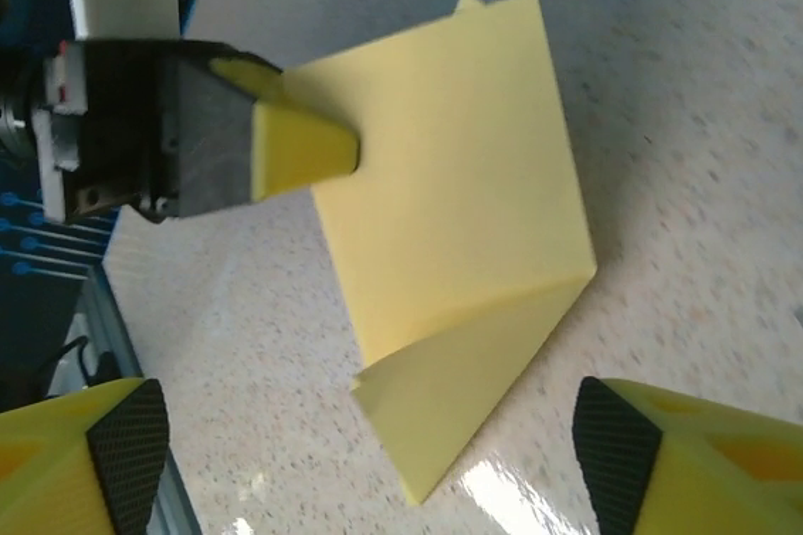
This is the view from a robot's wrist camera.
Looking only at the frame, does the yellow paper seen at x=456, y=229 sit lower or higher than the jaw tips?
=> higher
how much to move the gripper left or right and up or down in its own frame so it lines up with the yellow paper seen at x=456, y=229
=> 3.1 centimeters to the right; 2.2 centimeters down
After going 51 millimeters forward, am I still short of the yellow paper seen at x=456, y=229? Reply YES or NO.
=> YES
